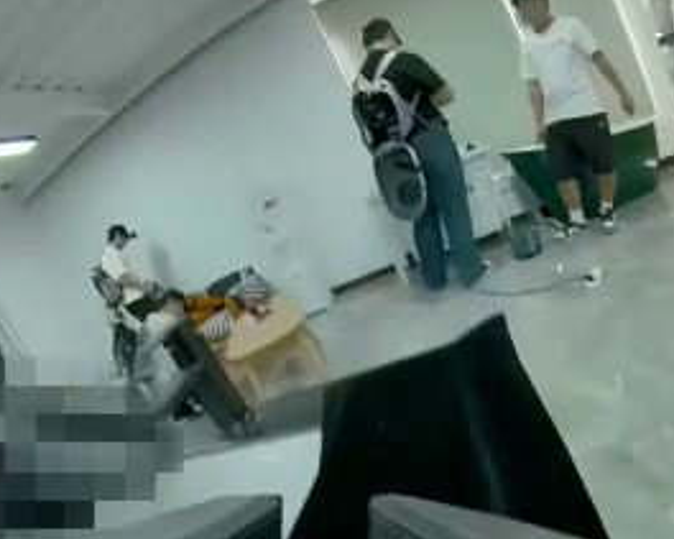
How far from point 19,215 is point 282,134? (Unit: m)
3.60
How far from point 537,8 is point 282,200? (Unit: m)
2.59
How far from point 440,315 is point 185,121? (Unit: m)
3.09
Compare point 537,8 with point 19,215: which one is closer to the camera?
point 537,8
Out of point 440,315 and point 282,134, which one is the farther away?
point 282,134
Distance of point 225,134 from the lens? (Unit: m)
3.62
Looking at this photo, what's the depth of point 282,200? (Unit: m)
3.67
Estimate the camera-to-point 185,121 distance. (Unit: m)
3.65
